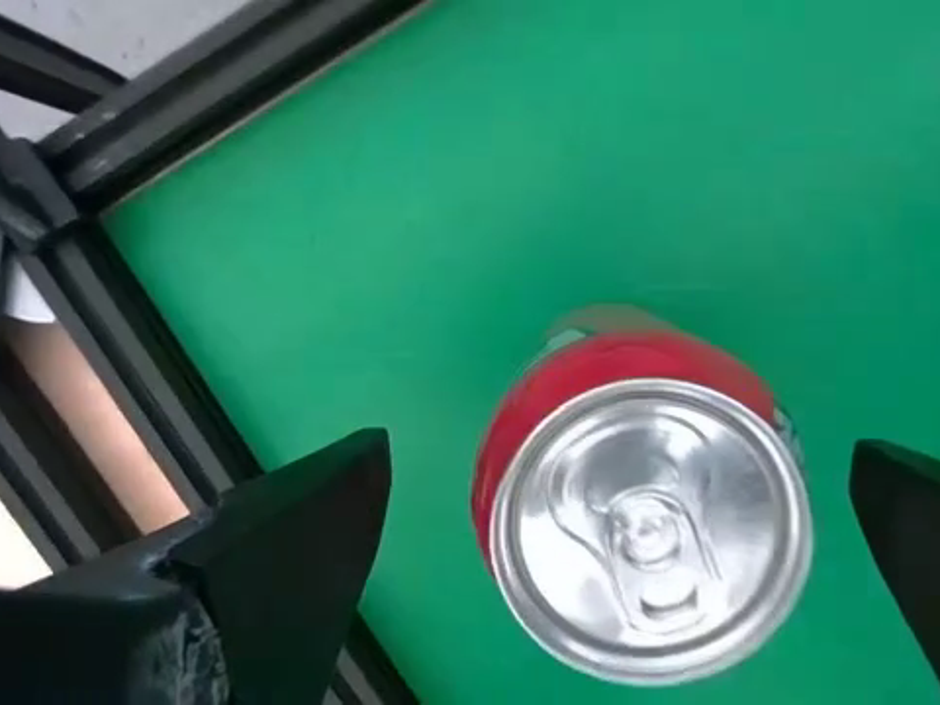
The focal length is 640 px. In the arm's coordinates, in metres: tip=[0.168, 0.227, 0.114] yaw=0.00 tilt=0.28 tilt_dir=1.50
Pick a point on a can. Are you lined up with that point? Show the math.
Can: at (643, 512)
Spot straight below the gripper: (617, 469)
Offset right in the image ≈ 0.004 m
Offset up in the image ≈ -0.008 m
Image right, in the arm's axes = (cos(yaw), sin(yaw)) = (cos(0.00), sin(0.00)) = (1.000, 0.000)
Image up, in the arm's axes = (-sin(yaw), cos(yaw)) = (0.000, 1.000)
Move = offset right × image right + offset up × image up = 0.004 × (1.000, 0.000) + (-0.008) × (0.000, 1.000) = (0.004, -0.008) m
Goal = tip + move = (0.168, 0.227) + (0.004, -0.008) = (0.172, 0.219) m
Length of the move = √(0.004² + (-0.008)²) = 0.009 m
Lined up (within 0.02 m)? 0.009 < 0.02, so yes
